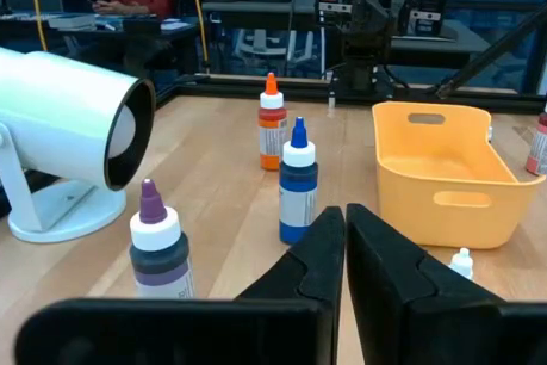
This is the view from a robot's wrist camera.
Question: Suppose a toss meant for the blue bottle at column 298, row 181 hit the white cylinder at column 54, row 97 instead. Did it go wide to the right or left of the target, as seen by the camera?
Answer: Left.

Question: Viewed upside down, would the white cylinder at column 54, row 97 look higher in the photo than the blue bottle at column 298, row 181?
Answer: No.

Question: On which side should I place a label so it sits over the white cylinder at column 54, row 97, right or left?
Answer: Left.

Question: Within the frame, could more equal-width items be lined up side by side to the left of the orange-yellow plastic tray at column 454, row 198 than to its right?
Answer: Yes.

